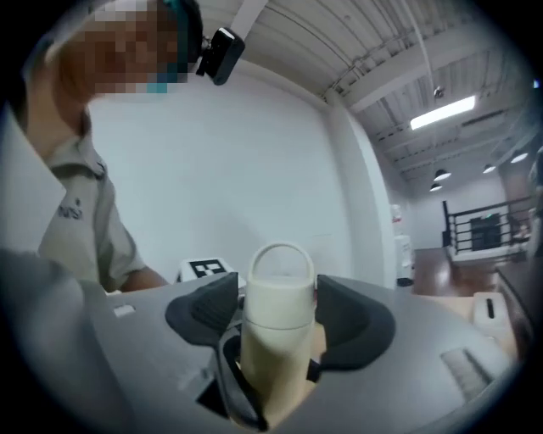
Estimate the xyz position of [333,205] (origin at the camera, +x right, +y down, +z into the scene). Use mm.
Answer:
(473, -69, 981)

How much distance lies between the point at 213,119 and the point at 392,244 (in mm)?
1861

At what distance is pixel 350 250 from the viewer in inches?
39.83

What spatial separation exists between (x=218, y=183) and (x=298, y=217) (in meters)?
0.489

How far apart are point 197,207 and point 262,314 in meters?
0.560

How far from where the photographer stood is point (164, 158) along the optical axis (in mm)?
455

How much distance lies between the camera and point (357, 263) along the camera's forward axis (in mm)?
1052

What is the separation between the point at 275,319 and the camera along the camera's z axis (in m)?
0.072

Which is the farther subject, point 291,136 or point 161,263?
point 291,136

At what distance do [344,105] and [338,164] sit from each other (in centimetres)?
81.3

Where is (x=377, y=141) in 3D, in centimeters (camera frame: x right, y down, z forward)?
(219.4, -157.5, 210.5)

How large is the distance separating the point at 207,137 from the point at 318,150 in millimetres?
876

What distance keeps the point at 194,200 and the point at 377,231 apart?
1341 millimetres

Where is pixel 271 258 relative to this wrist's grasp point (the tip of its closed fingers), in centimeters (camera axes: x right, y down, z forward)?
(-1.0, 17.6, 53.9)

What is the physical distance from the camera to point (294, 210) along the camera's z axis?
77.3cm

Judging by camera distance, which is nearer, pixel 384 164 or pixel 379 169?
pixel 379 169

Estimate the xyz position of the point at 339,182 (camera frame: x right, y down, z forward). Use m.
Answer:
(0.596, -0.291, 1.094)

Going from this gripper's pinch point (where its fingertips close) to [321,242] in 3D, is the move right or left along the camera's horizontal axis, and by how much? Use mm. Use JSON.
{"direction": "right", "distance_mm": 175}

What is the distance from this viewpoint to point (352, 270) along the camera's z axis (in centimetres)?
98.7

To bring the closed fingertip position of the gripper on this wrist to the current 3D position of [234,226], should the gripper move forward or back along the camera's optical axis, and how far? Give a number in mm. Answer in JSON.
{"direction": "forward", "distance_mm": 476}

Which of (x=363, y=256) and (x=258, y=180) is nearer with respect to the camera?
(x=258, y=180)

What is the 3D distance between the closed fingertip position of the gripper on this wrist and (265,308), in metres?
0.034

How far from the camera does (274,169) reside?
750 mm

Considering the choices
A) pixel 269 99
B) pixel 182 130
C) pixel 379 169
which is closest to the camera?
pixel 182 130

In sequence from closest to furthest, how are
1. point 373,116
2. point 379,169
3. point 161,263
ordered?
point 161,263, point 379,169, point 373,116

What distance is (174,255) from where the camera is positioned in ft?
1.419

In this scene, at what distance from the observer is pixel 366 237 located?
1.009 m
